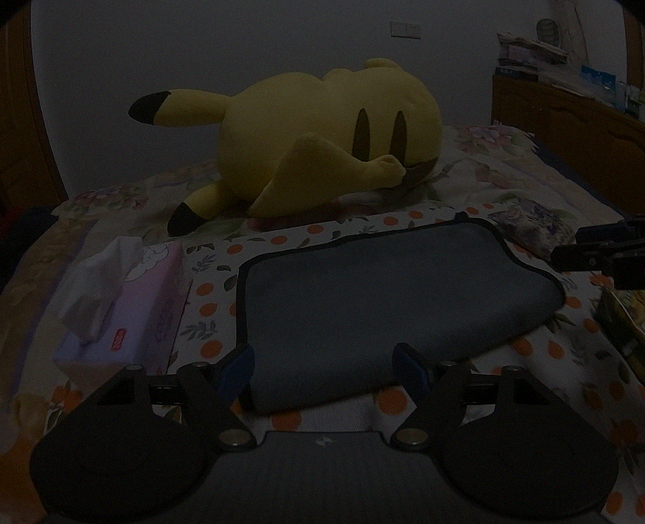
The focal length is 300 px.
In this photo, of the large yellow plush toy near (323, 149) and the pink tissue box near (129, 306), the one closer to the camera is the pink tissue box.
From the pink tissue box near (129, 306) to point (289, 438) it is 0.210 meters.
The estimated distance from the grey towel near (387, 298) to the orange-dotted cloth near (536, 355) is 0.147 meters.
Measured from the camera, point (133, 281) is 0.229 meters away.
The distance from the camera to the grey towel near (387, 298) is 0.258 meters.
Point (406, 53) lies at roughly 1.194 meters from the camera.
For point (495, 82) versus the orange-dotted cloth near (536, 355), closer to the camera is the orange-dotted cloth near (536, 355).
